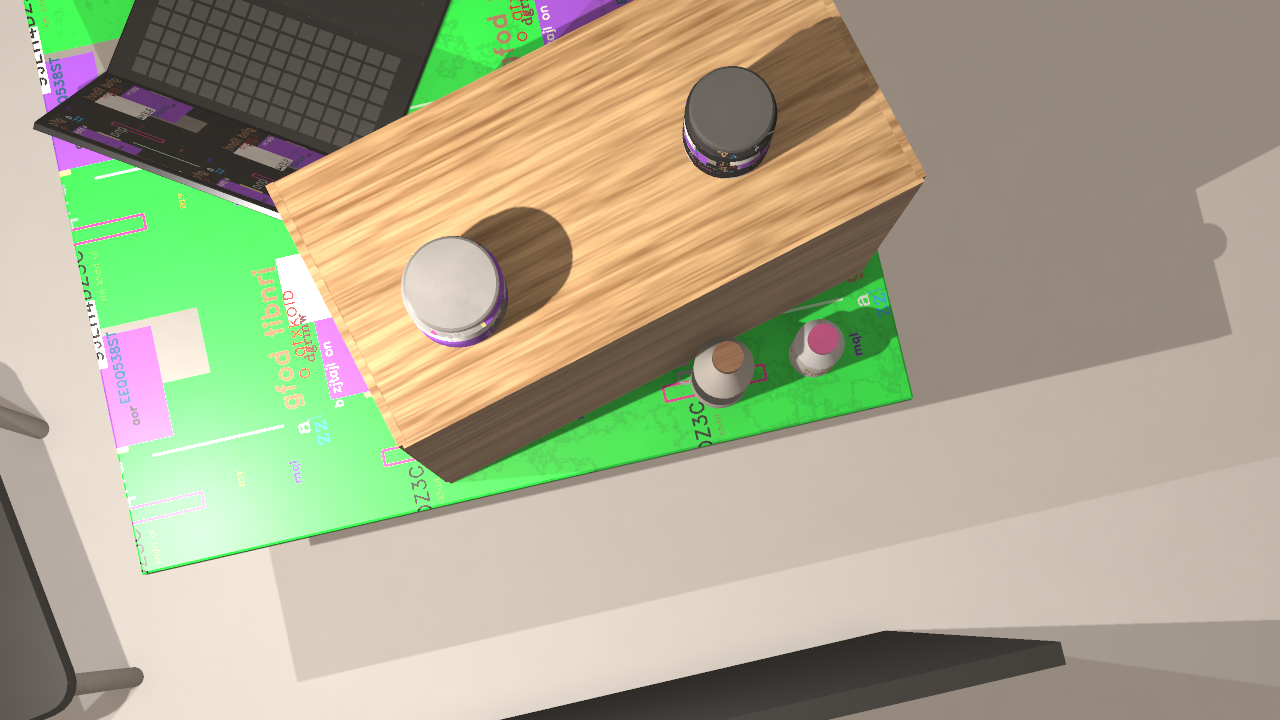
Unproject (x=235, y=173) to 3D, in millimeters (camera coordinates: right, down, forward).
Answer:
(-406, -187, 2428)

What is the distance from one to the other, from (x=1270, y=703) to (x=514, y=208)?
1.84 meters

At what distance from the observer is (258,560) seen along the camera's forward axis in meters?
3.45

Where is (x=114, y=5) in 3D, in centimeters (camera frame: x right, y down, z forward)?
(-56.1, -37.8, 258.2)

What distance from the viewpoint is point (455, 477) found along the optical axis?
248.3cm

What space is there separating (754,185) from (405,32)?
682 millimetres

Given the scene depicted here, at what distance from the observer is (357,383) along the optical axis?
8.337ft

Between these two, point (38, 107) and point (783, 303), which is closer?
point (783, 303)

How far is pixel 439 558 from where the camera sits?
345.0 cm

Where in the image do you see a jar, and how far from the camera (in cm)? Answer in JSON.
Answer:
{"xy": [455, 291], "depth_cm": 190.9}

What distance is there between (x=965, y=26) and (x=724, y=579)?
880mm

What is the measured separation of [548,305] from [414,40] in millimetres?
656

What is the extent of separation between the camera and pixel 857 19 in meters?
3.54

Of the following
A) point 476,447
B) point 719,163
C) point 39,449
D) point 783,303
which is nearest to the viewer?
point 719,163

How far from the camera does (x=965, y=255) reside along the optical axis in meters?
3.50

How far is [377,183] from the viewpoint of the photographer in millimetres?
2014

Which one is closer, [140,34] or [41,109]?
[140,34]

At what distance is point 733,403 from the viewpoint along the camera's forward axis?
2.53 m
